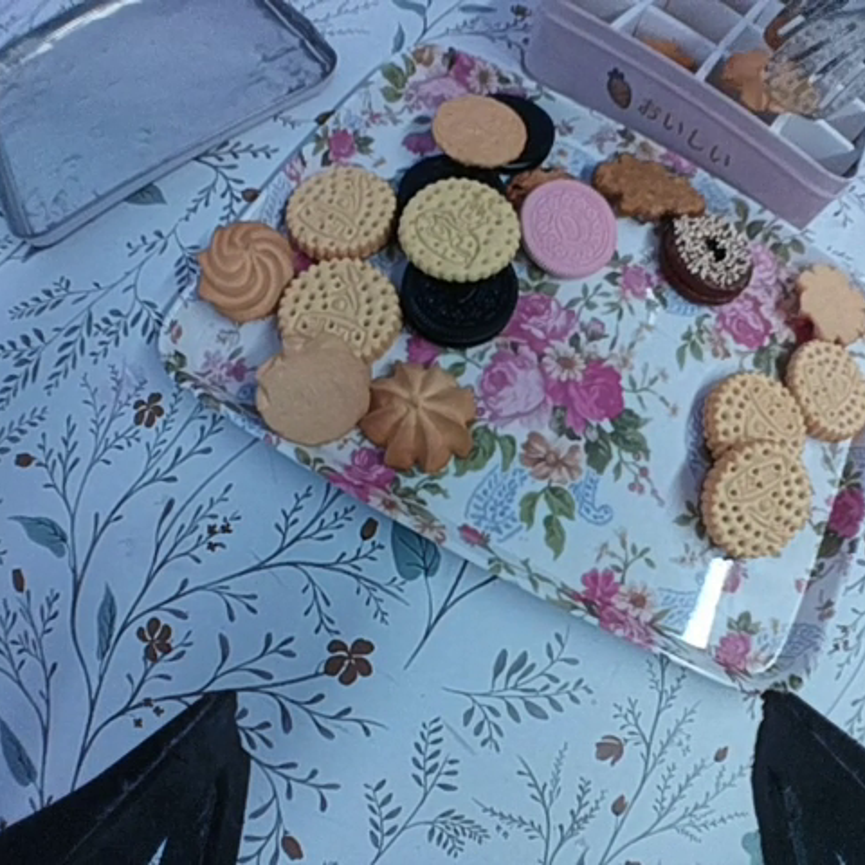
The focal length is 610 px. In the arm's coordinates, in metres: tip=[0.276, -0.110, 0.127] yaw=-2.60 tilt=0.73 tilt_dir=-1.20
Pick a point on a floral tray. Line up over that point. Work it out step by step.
Floral tray: at (572, 496)
Going straight down, the gripper lands at: (448, 657)
Error right in the picture ≈ 0.046 m
Error up in the picture ≈ 0.060 m
Picture right, in the arm's axes = (cos(yaw), sin(yaw)) = (cos(-2.60), sin(-2.60)) = (-0.857, -0.516)
Picture up, in the arm's axes = (-sin(yaw), cos(yaw)) = (0.516, -0.857)
Move = error right × picture right + error up × picture up = 0.046 × (-0.857, -0.516) + 0.060 × (0.516, -0.857) = (-0.008, -0.075) m
New position = tip + move = (0.276, -0.110) + (-0.008, -0.075) = (0.268, -0.185) m
Length of the move = √((-0.008)² + (-0.075)²) = 0.075 m
Already lined up (within 0.02 m)? 0.075 ≥ 0.02, so no
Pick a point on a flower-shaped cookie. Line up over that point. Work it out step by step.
Flower-shaped cookie: at (420, 415)
Going straight down, the gripper lands at: (448, 657)
Error right in the picture ≈ -0.012 m
Error up in the picture ≈ 0.087 m
Picture right, in the arm's axes = (cos(yaw), sin(yaw)) = (cos(-2.60), sin(-2.60)) = (-0.857, -0.516)
Picture up, in the arm's axes = (-sin(yaw), cos(yaw)) = (0.516, -0.857)
Move = error right × picture right + error up × picture up = -0.012 × (-0.857, -0.516) + 0.087 × (0.516, -0.857) = (0.055, -0.068) m
New position = tip + move = (0.276, -0.110) + (0.055, -0.068) = (0.331, -0.178) m
Length of the move = √(0.055² + (-0.068)²) = 0.087 m
Already lined up (within 0.02 m)? 0.087 ≥ 0.02, so no
